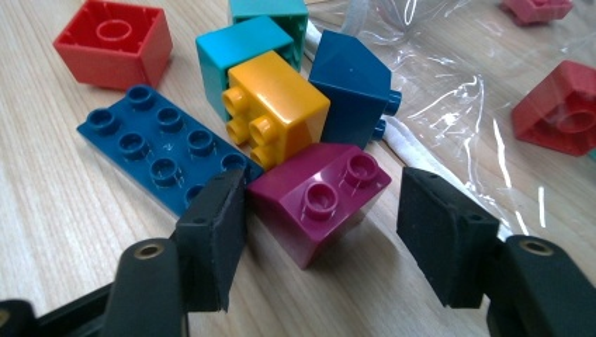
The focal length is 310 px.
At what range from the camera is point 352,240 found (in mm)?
110

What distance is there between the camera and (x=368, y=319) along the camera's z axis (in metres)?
0.10

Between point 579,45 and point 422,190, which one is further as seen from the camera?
point 579,45

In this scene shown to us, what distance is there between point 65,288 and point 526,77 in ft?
0.76

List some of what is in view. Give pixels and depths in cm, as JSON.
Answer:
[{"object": "teal brick", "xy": [239, 56], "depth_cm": 10.7}]

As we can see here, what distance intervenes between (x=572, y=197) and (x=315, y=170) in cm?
12.1

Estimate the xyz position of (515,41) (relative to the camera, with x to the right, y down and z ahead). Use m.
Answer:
(0.135, -0.079, 0.188)

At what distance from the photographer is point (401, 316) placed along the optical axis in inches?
3.86

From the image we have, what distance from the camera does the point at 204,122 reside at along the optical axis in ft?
0.42

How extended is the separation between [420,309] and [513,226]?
54 millimetres

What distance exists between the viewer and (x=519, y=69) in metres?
0.17

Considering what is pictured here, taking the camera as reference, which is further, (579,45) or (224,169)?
(579,45)

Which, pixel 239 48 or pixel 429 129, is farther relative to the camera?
pixel 429 129

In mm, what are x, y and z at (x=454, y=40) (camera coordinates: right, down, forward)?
(93, -77, 180)

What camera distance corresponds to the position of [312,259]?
0.312ft

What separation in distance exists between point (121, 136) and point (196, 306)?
0.07 m

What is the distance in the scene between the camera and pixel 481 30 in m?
0.19

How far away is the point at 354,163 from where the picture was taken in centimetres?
8.9
